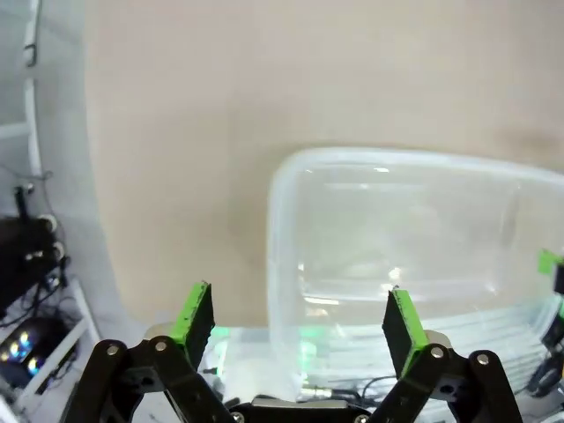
What's the 3D distance the spot at <174, 226> to the spot at <137, 57> (millimetres)? No need to be exact.
196
Which has the lower depth value, the spot at <293, 351> or the spot at <174, 226>?
spot at <174, 226>
Which has the larger depth value, the spot at <38, 270> or the spot at <280, 41>?
spot at <38, 270>
